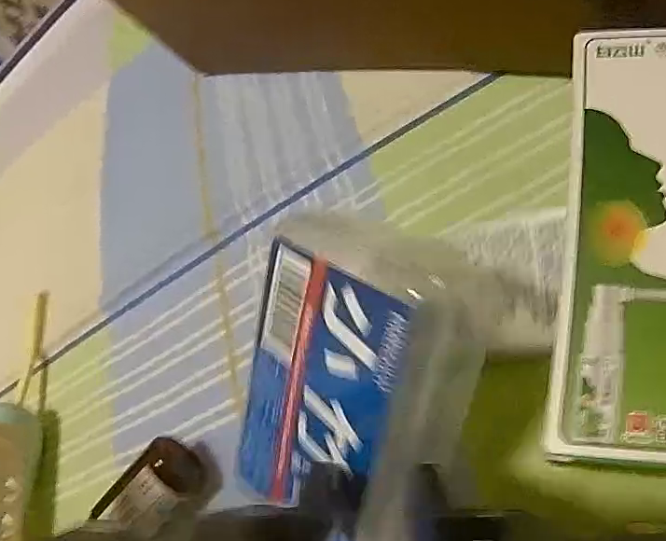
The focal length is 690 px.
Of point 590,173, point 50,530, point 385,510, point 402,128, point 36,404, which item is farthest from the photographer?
point 36,404

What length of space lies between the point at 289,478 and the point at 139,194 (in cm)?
22.7

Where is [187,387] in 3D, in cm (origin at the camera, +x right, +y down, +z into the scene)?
(-5.7, 4.5, 26.6)

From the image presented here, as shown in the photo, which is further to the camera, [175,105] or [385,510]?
[175,105]

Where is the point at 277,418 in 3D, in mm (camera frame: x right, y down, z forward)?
(-12, 31, 146)

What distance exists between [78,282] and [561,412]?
0.264 metres

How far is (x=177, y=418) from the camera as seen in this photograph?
26.3 cm

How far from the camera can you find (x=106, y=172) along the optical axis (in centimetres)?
36.3

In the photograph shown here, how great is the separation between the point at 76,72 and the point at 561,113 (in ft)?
1.123

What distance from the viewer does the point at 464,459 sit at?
0.191 metres

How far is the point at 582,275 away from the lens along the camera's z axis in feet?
0.499

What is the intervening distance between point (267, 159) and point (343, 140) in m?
0.038

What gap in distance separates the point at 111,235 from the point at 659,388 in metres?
0.273

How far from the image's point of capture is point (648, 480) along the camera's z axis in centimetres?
15.9

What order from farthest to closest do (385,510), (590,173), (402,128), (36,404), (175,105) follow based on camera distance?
(175,105)
(36,404)
(402,128)
(590,173)
(385,510)

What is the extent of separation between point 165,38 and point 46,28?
0.262 metres

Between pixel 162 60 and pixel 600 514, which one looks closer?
pixel 600 514

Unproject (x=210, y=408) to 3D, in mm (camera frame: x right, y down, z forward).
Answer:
(-46, 51, 255)

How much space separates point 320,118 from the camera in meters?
0.284

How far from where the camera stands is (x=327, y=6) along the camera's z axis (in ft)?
0.797

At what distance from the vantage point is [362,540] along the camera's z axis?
13.0 cm

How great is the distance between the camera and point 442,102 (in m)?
0.252
